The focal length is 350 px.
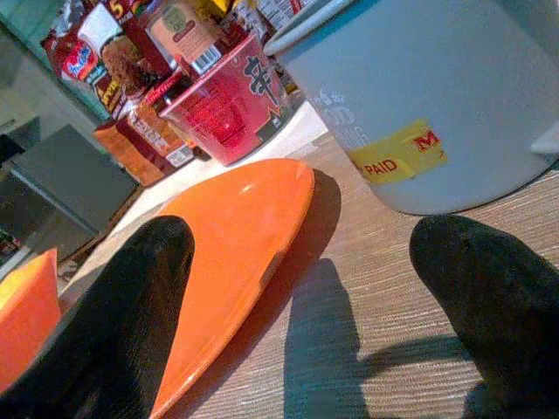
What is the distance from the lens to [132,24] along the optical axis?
1.413 ft

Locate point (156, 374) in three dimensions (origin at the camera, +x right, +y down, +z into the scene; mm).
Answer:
(-26, 36, 74)

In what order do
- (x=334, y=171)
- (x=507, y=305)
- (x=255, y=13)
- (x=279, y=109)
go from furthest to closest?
(x=255, y=13)
(x=279, y=109)
(x=334, y=171)
(x=507, y=305)

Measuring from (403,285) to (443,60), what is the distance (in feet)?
0.225

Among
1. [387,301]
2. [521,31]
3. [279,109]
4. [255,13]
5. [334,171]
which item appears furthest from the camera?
[255,13]

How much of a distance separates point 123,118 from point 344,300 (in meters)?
0.499

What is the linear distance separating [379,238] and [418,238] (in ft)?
0.134

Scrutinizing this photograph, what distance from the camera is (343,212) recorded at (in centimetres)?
16.8

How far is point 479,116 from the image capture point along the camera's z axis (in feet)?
0.319

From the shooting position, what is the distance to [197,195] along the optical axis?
288mm

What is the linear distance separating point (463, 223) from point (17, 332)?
32.1cm

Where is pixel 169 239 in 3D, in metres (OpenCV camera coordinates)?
(-0.027, 0.008, 0.084)

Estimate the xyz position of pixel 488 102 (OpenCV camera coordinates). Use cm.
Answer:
(5.7, -2.8, 9.6)

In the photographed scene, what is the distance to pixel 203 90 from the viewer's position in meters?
0.312

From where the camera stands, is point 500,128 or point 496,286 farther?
point 500,128

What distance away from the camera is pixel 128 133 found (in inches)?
20.95

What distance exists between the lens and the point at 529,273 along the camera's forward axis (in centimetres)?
6.5

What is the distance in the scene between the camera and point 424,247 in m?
0.094

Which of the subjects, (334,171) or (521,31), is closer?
(521,31)

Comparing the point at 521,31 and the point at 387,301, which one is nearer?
the point at 521,31

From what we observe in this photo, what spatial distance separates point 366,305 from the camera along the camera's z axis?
0.119m

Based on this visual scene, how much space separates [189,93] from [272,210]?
0.553ft

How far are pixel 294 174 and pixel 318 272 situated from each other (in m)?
0.072
